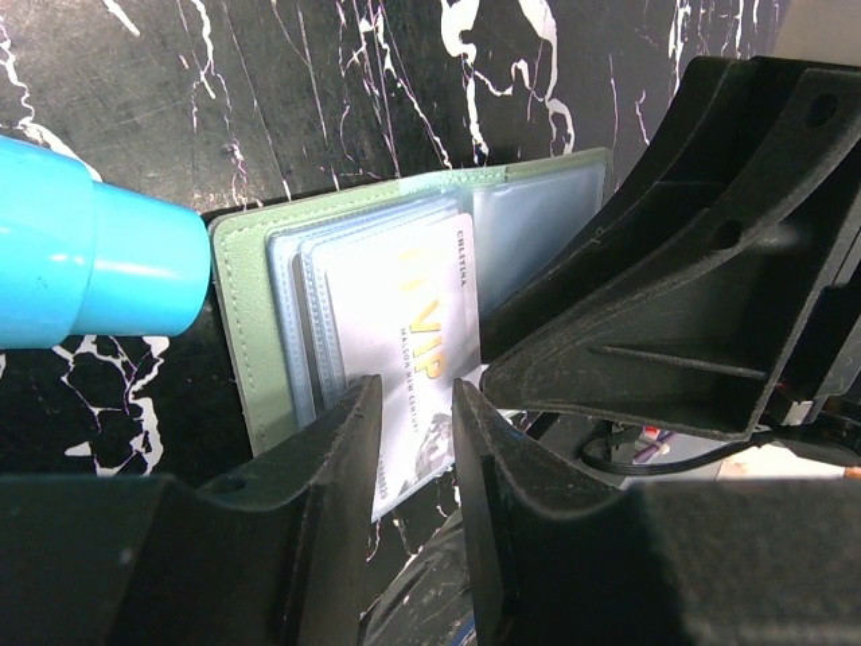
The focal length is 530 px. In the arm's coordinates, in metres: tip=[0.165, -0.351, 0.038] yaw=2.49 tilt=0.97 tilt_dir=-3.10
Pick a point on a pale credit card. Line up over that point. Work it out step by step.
Pale credit card: at (420, 353)
Spot straight below the gripper: (389, 381)
Offset right in the picture ≈ 0.012 m
Offset up in the picture ≈ 0.005 m
Picture right, in the arm's axes = (cos(yaw), sin(yaw)) = (cos(2.49), sin(2.49)) = (-0.795, 0.606)
Picture up, in the arm's axes = (-sin(yaw), cos(yaw)) = (-0.606, -0.795)
Move = offset right · picture right + offset up · picture up = 0.012 · (-0.795, 0.606) + 0.005 · (-0.606, -0.795) = (-0.013, 0.003) m
New position = tip + move = (0.165, -0.351) + (-0.013, 0.003) = (0.152, -0.348) m
Distance to move = √((-0.013)² + 0.003²) = 0.013 m
Lined up to begin with (within 0.02 m)? 0.013 < 0.02, so yes
